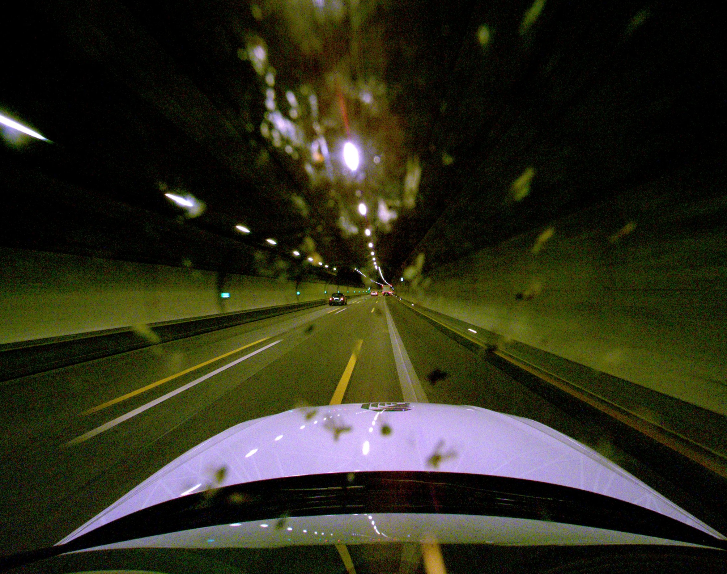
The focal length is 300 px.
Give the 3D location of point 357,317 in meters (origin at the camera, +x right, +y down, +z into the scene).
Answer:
(-0.32, 1.80, 18.14)

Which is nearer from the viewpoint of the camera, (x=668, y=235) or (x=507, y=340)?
(x=668, y=235)

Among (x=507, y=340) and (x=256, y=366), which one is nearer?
(x=256, y=366)

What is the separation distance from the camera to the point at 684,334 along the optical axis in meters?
3.68

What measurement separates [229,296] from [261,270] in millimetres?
5507

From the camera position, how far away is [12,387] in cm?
544

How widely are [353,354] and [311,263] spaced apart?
30.1 metres

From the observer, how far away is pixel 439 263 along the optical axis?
19.4 m

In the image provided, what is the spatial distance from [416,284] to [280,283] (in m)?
15.7

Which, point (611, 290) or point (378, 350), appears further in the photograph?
point (378, 350)

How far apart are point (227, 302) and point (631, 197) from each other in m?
23.9

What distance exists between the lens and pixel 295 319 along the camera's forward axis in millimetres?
17514

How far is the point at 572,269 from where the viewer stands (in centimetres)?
611

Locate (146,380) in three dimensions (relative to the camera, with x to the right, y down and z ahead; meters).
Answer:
(-3.86, 1.65, 5.58)

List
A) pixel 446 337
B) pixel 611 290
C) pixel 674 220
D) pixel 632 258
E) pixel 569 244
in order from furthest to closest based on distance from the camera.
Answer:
1. pixel 446 337
2. pixel 569 244
3. pixel 611 290
4. pixel 632 258
5. pixel 674 220

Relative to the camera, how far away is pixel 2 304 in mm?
10017

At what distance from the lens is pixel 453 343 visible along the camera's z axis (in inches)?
329

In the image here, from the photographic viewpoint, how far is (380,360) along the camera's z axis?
22.4ft

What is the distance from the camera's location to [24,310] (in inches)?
415

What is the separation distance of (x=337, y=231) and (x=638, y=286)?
52.1ft

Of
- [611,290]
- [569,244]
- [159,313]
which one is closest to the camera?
[611,290]

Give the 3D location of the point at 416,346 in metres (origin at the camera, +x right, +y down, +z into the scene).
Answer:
(1.46, 1.61, 8.10)

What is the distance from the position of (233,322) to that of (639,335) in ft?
46.9
